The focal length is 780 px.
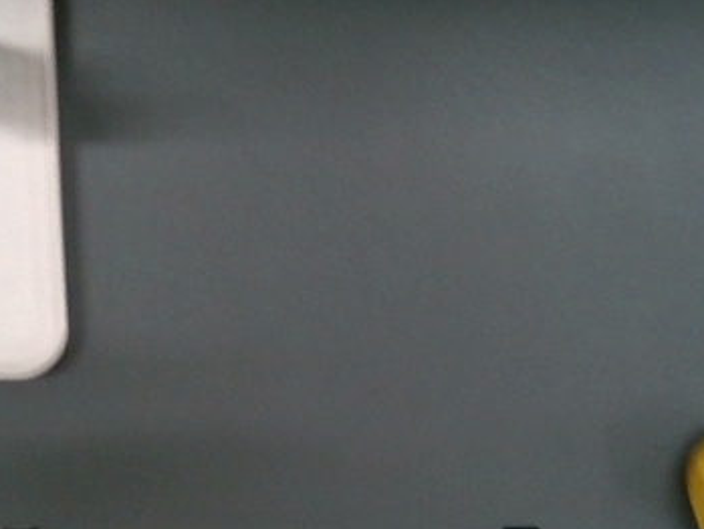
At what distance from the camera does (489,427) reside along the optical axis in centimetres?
51.4

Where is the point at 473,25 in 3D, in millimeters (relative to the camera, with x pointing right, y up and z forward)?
(74, 147, 483)

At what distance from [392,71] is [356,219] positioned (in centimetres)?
9.4

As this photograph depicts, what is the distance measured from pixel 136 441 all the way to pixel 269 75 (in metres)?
0.252

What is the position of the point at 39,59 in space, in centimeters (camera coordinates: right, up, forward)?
(-19.4, 12.7, 47.2)

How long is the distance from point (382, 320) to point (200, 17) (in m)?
0.220

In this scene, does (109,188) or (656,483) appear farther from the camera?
(656,483)

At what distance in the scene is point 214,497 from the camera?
0.512m

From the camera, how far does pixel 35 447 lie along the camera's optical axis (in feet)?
1.653

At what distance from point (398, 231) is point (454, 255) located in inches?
1.55

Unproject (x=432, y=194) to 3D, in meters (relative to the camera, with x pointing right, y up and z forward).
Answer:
(0.050, 0.044, 0.494)

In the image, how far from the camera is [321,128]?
48.6cm

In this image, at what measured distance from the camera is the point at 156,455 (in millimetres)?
507

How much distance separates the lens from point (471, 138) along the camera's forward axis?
491mm

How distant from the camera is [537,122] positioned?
1.612 feet

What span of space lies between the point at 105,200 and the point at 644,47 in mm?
349

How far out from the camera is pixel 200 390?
503 millimetres

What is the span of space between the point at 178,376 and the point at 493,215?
22.7cm

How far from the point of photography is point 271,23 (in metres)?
0.477
